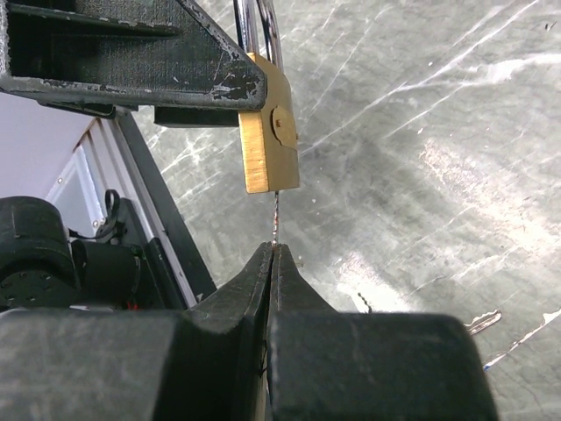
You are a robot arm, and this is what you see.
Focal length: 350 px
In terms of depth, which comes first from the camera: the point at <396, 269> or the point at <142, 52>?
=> the point at <142, 52>
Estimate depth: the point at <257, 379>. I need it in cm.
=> 7 cm
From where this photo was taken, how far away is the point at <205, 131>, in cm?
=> 37 cm
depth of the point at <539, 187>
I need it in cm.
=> 18 cm
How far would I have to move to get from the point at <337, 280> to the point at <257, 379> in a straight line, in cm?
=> 18 cm
